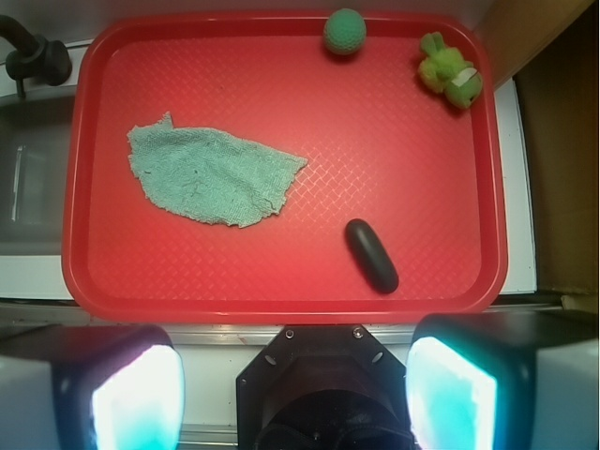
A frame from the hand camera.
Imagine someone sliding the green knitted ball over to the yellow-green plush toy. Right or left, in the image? right
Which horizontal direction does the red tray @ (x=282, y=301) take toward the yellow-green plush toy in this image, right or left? right
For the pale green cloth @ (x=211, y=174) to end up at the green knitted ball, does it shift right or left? right
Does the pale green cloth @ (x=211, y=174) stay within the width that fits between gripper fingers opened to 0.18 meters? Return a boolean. true
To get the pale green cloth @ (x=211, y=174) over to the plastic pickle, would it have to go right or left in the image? right
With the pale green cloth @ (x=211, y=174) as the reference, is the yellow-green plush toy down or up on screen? up
